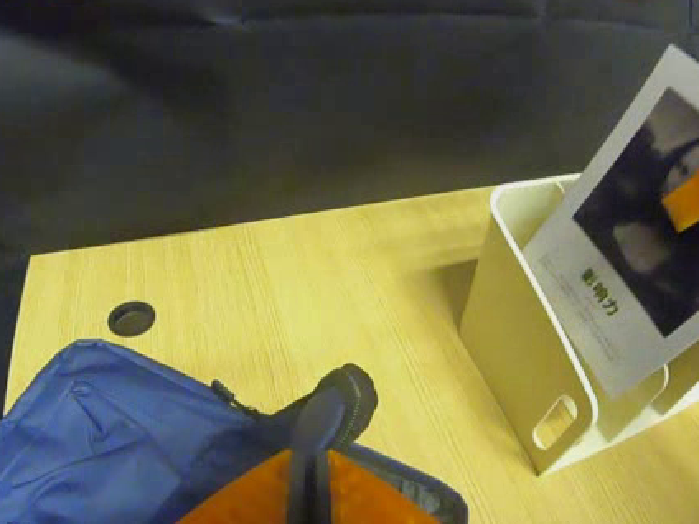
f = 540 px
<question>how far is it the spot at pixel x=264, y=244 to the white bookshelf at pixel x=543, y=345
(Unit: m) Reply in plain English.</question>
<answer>As the crow flies, the spot at pixel x=264, y=244 to the white bookshelf at pixel x=543, y=345 is 0.387 metres.</answer>
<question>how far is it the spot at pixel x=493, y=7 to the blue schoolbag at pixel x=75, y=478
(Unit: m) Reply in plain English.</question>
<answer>As the crow flies, the spot at pixel x=493, y=7 to the blue schoolbag at pixel x=75, y=478 is 0.627 metres.</answer>
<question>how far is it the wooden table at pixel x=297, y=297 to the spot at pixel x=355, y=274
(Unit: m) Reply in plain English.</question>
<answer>As the crow flies, the wooden table at pixel x=297, y=297 to the spot at pixel x=355, y=274 is 0.080 metres.</answer>
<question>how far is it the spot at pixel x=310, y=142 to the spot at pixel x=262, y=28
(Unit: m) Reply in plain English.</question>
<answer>As the crow flies, the spot at pixel x=310, y=142 to the spot at pixel x=262, y=28 is 0.177 metres.</answer>
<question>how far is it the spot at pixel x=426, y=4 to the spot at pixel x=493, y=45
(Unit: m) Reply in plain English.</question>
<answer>As the crow flies, the spot at pixel x=426, y=4 to the spot at pixel x=493, y=45 is 0.111 metres.</answer>
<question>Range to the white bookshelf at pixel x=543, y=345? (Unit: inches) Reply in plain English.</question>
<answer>Relative to the camera, the white bookshelf at pixel x=543, y=345 sits at a depth of 16.6 inches.</answer>
